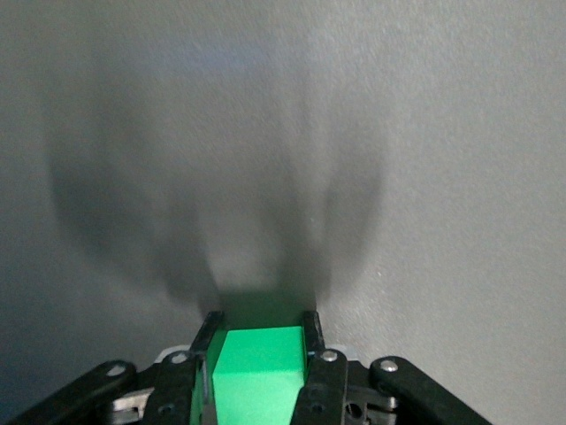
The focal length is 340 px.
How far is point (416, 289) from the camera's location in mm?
152

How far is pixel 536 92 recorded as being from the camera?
0.432ft

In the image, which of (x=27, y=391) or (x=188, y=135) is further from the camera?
(x=27, y=391)

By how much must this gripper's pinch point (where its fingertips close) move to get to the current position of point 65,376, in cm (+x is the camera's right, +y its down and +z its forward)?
(-9.8, 1.7, 0.3)

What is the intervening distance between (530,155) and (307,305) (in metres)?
0.112

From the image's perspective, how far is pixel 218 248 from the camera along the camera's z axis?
0.493 feet

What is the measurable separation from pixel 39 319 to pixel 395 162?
0.177m

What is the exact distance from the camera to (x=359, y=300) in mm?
154

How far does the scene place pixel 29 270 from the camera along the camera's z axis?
0.155 meters

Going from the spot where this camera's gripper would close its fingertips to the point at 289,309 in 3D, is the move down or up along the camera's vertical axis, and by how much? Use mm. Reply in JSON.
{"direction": "up", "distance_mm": 20}

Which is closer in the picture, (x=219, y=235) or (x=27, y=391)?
(x=219, y=235)

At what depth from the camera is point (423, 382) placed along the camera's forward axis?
0.101 metres

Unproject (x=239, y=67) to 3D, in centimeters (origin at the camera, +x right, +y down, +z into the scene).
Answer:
(-1.8, -5.8, 13.2)

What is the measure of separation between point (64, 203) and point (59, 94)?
45mm

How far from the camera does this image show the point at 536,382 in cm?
16.2

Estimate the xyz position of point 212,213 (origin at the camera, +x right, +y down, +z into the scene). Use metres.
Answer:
(-0.031, -0.001, 0.147)

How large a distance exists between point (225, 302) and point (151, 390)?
0.062 metres

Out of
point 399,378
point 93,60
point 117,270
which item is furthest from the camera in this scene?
point 117,270

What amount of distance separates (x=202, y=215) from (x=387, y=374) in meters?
0.093

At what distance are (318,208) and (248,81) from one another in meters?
0.058

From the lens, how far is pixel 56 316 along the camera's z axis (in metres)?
0.160

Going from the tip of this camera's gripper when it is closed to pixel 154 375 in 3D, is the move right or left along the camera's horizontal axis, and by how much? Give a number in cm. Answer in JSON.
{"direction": "left", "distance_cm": 3.4}

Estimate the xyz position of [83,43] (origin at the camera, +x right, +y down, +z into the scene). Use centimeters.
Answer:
(-7.8, -6.7, 13.1)

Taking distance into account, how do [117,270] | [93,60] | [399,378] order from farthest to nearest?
[117,270] → [93,60] → [399,378]

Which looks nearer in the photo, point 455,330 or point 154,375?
point 154,375

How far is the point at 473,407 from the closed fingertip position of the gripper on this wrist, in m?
0.107

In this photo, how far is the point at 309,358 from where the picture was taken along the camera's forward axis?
0.403 ft
